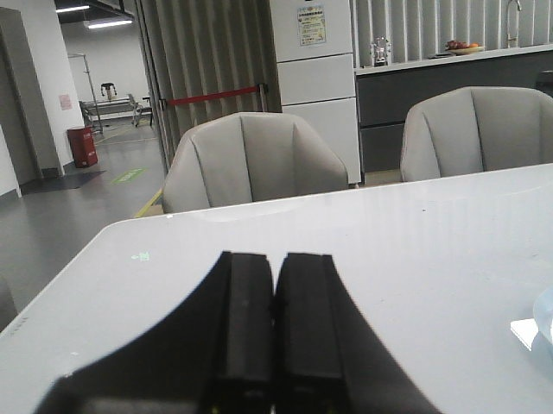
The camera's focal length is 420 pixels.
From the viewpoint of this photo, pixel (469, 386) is 35 cm away.
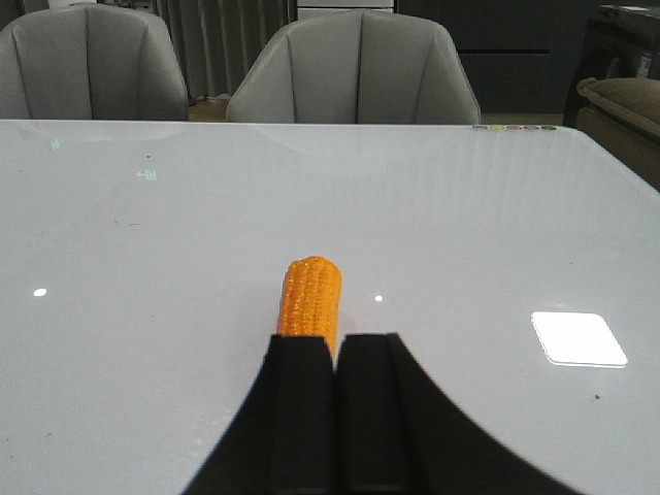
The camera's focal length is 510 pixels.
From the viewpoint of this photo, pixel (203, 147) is 77 cm away.
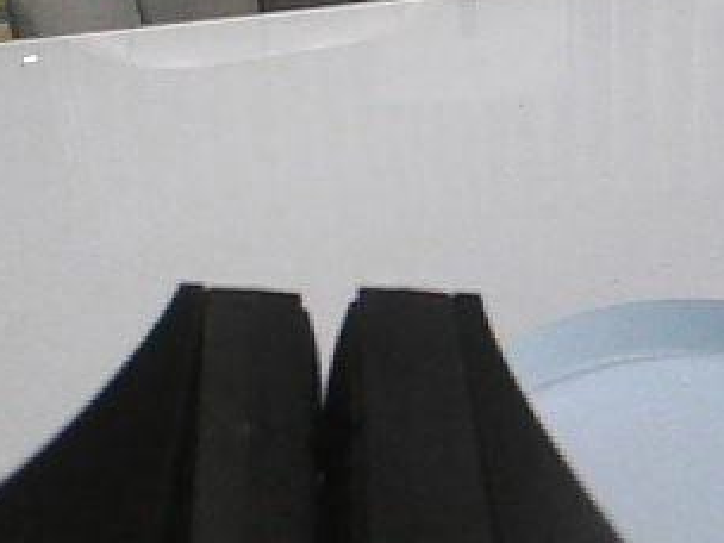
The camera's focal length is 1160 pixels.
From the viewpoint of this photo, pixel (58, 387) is 47 cm away.
